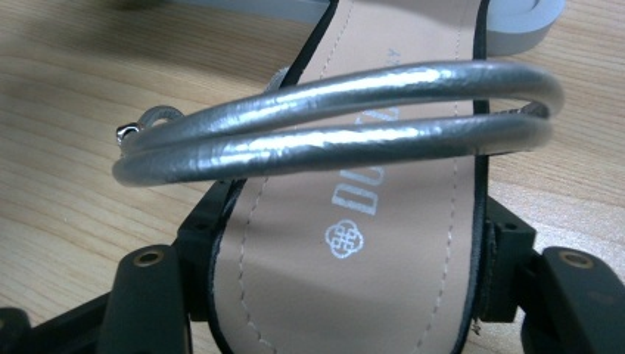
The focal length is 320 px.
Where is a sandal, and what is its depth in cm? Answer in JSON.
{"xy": [354, 244], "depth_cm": 5.9}
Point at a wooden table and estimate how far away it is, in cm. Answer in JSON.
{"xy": [81, 148], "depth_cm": 14.3}
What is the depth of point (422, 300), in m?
0.055
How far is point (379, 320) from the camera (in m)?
0.054
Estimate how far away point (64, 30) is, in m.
0.172
